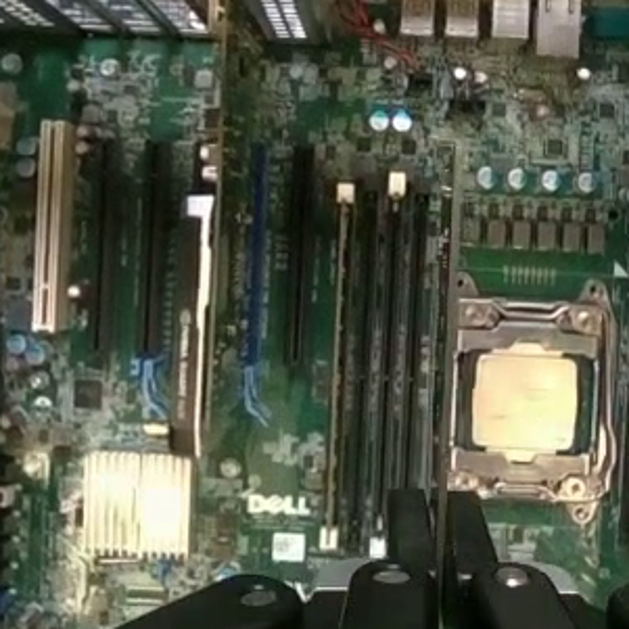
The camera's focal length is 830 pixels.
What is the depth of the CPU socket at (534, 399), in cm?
34.7
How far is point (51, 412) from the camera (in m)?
0.35
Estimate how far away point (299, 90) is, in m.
0.34
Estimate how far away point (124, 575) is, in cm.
34.8
